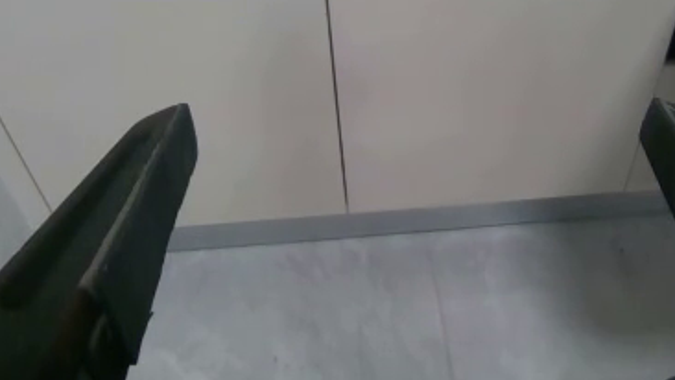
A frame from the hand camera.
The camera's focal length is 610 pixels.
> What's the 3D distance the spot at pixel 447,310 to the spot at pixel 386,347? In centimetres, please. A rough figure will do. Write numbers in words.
ten centimetres
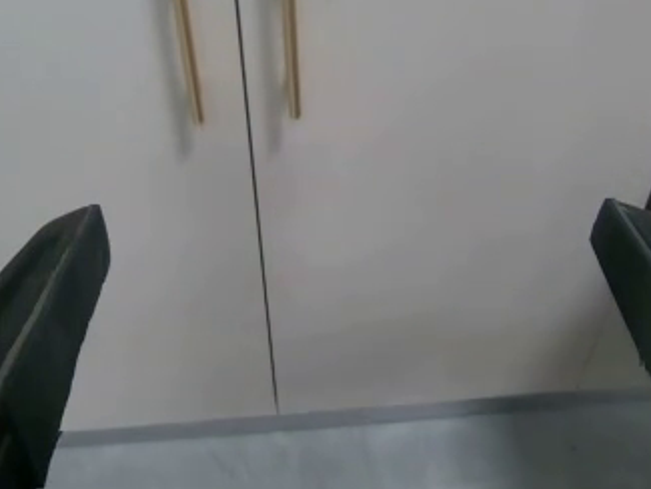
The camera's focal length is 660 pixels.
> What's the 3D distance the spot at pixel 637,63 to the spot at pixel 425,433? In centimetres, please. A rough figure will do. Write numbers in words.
sixty centimetres
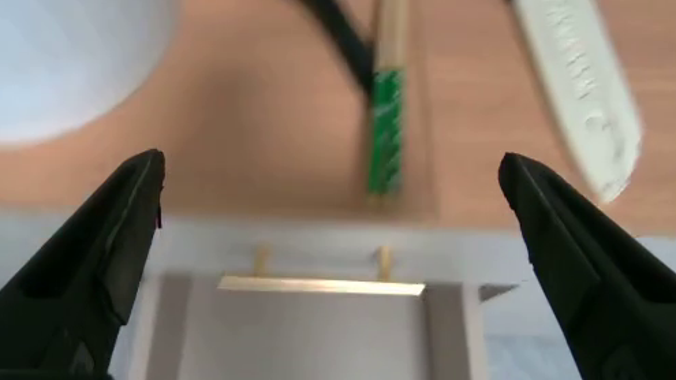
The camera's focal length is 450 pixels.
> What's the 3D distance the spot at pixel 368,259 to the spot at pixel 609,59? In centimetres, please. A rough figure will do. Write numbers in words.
nineteen centimetres
